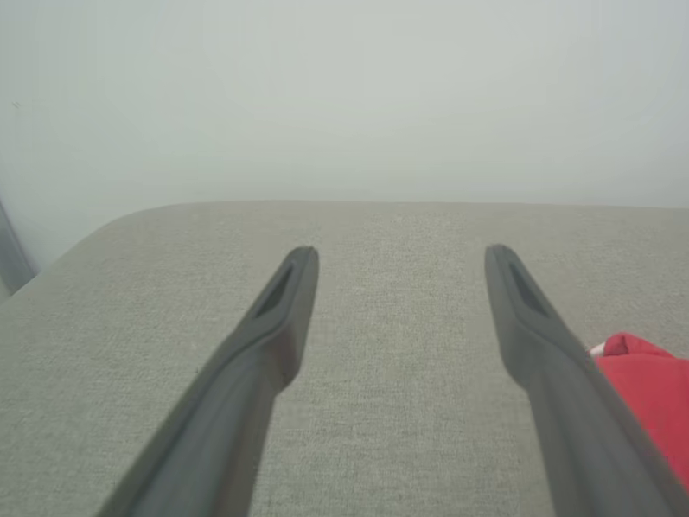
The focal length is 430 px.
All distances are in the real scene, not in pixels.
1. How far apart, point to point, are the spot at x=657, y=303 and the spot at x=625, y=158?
400 mm
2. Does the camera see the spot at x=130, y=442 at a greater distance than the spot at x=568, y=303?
no
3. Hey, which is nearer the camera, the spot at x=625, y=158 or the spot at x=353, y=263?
the spot at x=353, y=263
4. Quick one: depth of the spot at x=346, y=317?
333 mm
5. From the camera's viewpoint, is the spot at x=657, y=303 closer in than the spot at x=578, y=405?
no
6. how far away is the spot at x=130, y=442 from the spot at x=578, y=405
271 mm
